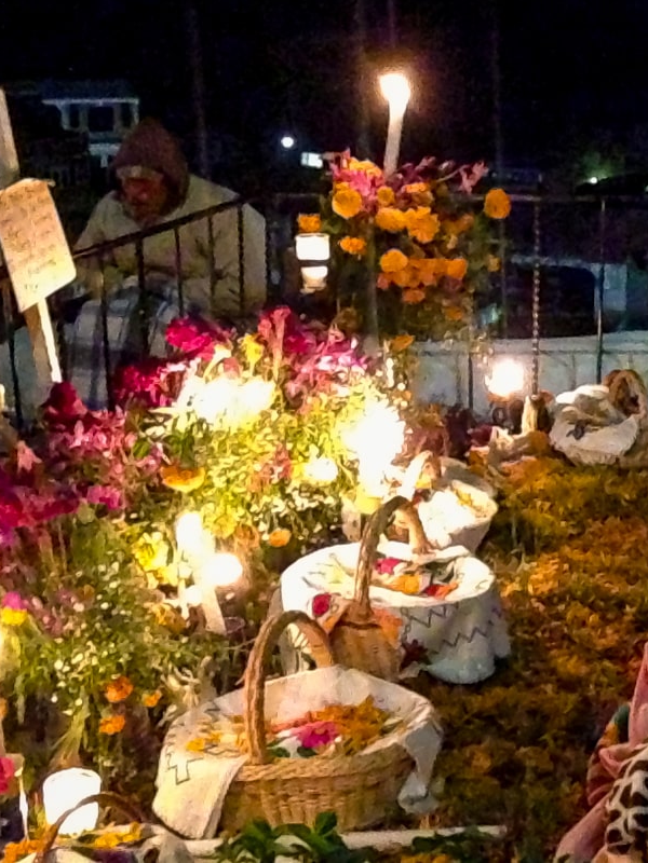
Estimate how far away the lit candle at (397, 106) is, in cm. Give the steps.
Endpoints: (388, 71), (395, 172)
Actual size ≈ 33.0 cm
Size in pixels = √((395 − 388)² + (172 − 71)²) = 101 px
Focal length ≈ 1330 px
Distance from the camera = focal length × actual size / size in pixels = 1330 × 33.0 / 101 = 434.6 cm
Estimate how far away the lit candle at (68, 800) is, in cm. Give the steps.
Endpoints: (74, 767), (74, 836)
Actual size ≈ 12.6 cm
Size in pixels = 836 − 767 = 69 px
Distance from the camera = focal length × actual size / size in pixels = 1330 × 12.6 / 69 = 242.9 cm
